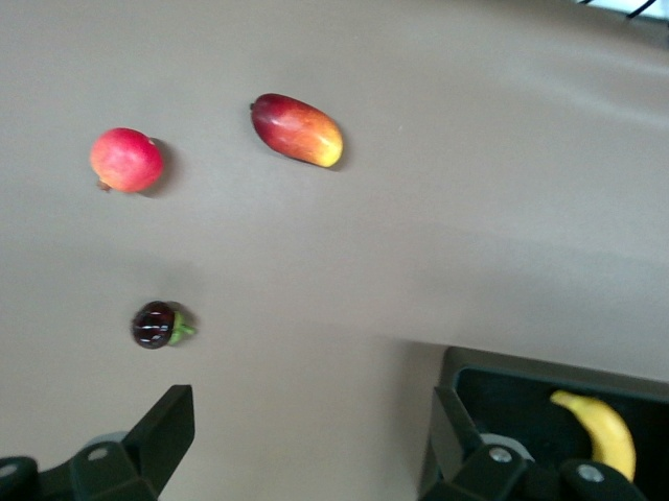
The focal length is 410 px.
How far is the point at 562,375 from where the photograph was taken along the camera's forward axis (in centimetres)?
45.7

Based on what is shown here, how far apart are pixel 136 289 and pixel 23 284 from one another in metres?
0.170

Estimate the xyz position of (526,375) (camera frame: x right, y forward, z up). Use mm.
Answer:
(204, 436, -130)

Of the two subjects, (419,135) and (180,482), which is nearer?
(419,135)

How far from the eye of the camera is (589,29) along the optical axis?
48.9 centimetres

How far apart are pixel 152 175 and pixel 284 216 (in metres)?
0.174

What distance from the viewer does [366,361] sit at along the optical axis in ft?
1.774

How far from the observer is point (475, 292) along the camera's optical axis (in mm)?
523

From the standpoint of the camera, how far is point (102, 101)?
54.6 cm

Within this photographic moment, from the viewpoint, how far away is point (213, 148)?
1.762 feet

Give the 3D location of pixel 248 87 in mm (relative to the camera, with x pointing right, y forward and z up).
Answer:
(-117, 528, 220)

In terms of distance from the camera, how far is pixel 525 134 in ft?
1.650

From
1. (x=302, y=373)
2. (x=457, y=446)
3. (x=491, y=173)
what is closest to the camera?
(x=457, y=446)

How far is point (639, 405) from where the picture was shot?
0.514 m

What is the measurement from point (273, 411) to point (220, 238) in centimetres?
24.9

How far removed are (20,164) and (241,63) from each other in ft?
1.127

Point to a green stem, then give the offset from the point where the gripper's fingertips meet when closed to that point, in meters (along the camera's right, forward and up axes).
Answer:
(180, 329), offset (-0.197, 0.366, -0.036)

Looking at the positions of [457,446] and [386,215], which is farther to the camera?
[386,215]
